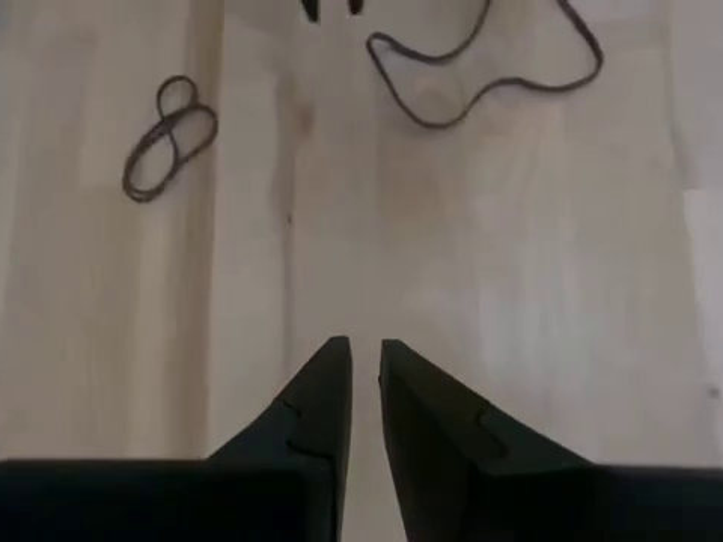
Input: Depth-wise, which is further back, point [405, 475] or point [356, 324]?
Output: point [356, 324]
Input: Identify whichever of point [23, 309] and point [643, 327] lies farther from the camera.
Output: point [23, 309]
Input: what is the distance from camera to point [67, 95] minus the distance to point [573, 303]
(Unit: cm) A rough figure will do.
Output: 7 cm
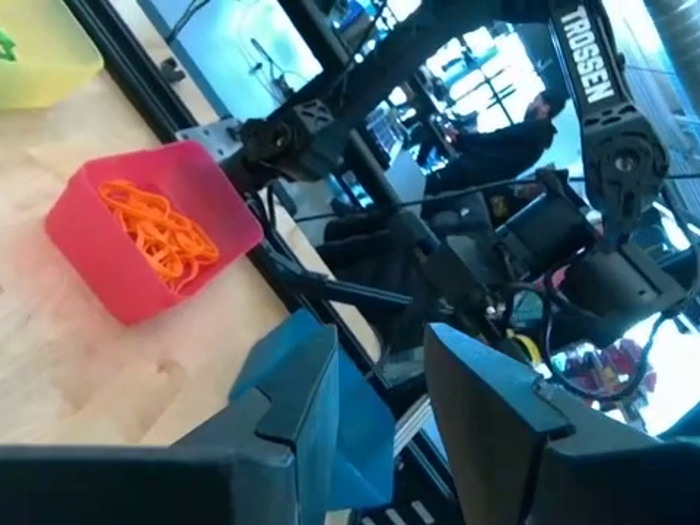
Input: Depth-wise, which is further back, point [642, 139] or point [16, 390]?
Output: point [642, 139]
Input: Identify whichever of point [605, 67] and point [331, 390] lies farther from the camera.
Output: point [605, 67]
Input: what is the distance from camera to point [495, 292] minus the distance to point [48, 315]
(Unit: cm) A rough figure will do.
Output: 6 cm
